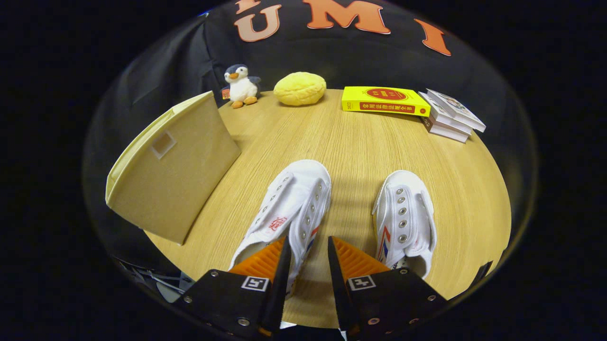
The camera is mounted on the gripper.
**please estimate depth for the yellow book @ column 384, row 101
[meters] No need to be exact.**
The yellow book @ column 384, row 101 sits 0.34 m from the camera.

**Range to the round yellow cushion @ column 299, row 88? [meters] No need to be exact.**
Along the camera's viewing axis, the round yellow cushion @ column 299, row 88 is 0.39 m out.

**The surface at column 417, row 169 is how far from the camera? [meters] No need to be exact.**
The depth of the surface at column 417, row 169 is 0.26 m.

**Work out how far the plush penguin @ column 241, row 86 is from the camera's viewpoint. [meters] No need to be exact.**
Relative to the camera, the plush penguin @ column 241, row 86 sits at a depth of 0.46 m.

